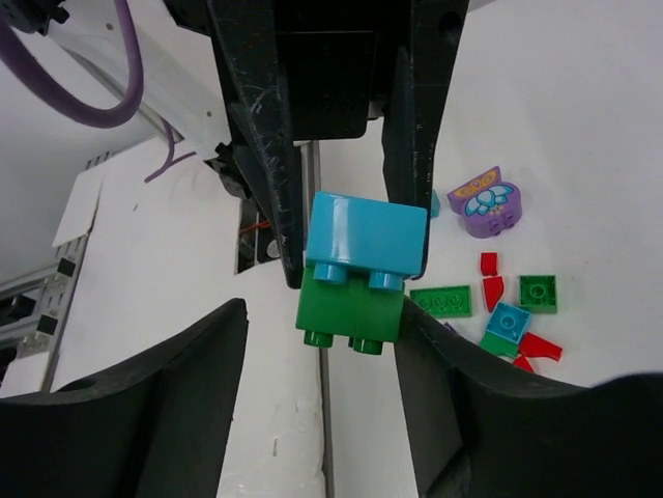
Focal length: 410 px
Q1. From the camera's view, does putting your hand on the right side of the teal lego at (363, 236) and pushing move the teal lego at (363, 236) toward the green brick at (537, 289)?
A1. no

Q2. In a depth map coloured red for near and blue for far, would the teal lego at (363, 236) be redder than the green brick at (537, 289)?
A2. yes

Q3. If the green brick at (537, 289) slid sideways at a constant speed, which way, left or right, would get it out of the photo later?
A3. left

